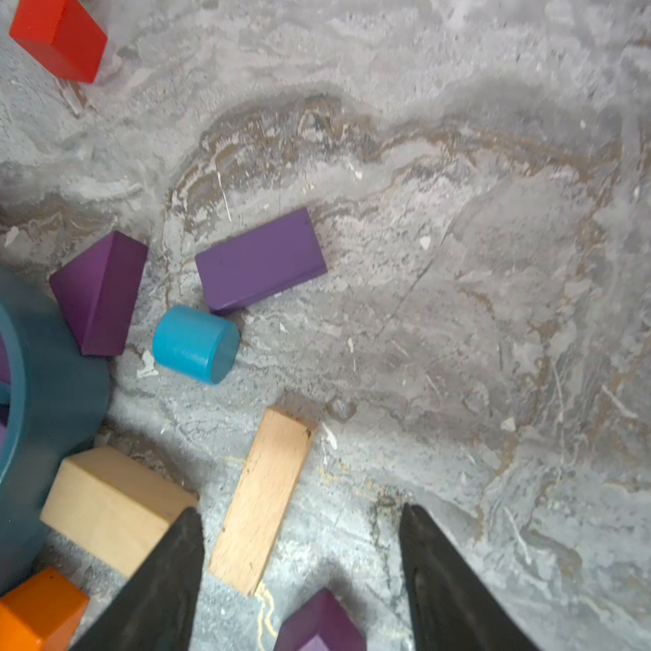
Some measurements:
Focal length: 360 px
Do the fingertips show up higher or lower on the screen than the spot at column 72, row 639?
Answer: Higher
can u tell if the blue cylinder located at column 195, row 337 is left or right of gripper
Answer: Left
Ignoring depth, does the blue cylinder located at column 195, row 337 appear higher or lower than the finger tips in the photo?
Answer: Higher
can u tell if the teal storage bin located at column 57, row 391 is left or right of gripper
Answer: Left
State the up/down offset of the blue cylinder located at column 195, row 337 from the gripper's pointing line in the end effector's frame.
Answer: 0.01 meters up
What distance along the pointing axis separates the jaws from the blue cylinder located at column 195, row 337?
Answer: About 0.08 meters
